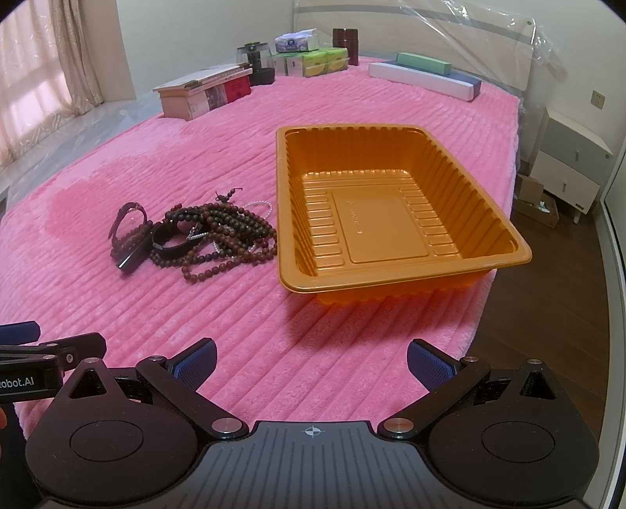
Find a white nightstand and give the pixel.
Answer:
(567,161)

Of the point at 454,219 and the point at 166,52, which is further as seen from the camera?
the point at 166,52

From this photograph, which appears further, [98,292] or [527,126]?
[527,126]

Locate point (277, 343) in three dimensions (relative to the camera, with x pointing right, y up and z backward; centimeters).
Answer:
(-2.6, -5.5, -22.0)

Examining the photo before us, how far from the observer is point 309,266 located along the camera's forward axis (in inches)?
9.71

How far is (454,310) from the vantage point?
23.1 centimetres

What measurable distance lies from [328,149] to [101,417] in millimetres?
378

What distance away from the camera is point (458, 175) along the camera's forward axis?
27.5cm

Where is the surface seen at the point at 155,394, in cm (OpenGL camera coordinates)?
(-4.4, -3.4, -6.9)

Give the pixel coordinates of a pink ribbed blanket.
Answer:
(351, 98)

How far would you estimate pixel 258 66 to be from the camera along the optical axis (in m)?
0.76

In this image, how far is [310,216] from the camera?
32.1 cm

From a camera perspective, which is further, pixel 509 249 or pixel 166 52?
pixel 166 52

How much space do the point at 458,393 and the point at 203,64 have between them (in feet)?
5.72

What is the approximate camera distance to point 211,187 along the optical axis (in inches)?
14.88

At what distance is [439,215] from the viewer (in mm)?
311

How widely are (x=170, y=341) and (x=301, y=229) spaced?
0.487 ft

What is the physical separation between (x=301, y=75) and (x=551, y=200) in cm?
129.4

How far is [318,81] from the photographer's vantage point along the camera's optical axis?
2.492ft
